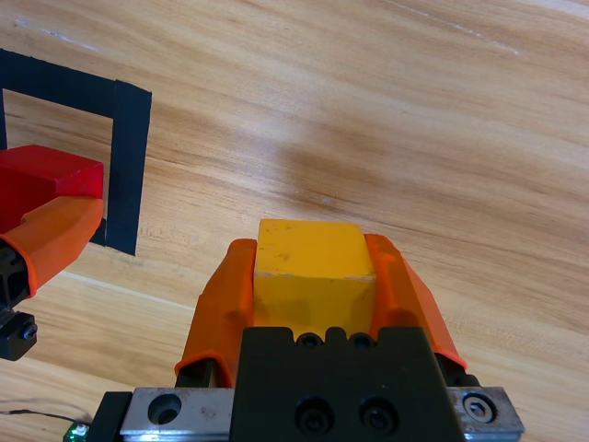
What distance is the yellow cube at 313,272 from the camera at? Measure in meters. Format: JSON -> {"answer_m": 0.120}
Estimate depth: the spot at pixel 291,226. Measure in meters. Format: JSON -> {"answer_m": 0.140}
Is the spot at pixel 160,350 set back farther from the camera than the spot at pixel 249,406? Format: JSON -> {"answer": true}
